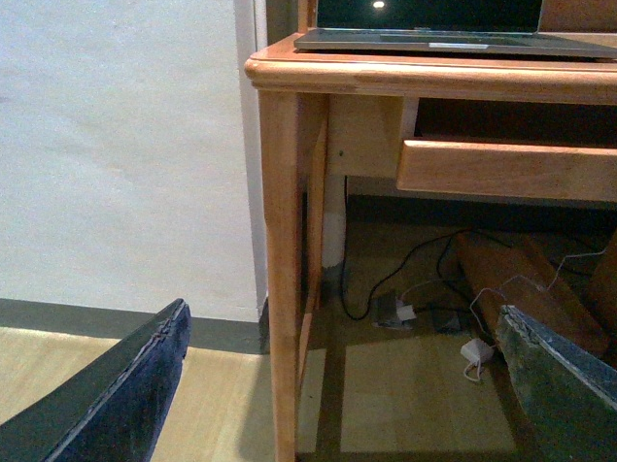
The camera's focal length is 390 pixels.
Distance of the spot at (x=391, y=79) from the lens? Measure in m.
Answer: 0.325
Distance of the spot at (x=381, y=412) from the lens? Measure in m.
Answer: 0.845
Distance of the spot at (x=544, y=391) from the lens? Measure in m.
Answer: 0.083
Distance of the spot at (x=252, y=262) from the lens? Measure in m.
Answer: 0.822
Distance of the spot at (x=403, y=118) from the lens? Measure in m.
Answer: 0.353
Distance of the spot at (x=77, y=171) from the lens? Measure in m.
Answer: 0.755
